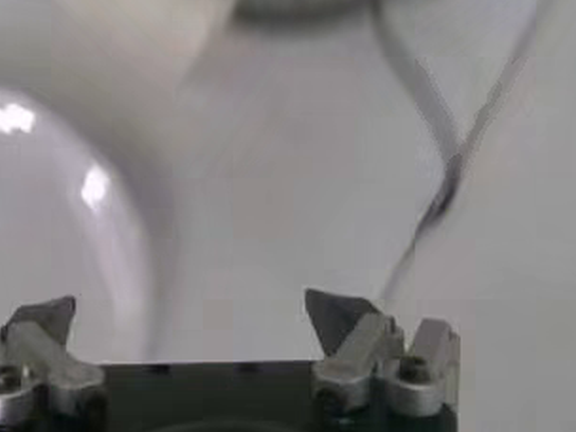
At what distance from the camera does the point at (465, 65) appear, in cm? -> 56.5cm
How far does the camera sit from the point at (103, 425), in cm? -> 14.2cm
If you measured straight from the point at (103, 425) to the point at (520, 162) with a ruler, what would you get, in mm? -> 521mm
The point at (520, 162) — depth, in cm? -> 59.3cm
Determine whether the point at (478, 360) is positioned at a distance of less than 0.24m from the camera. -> no
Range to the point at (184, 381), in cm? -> 15.8cm
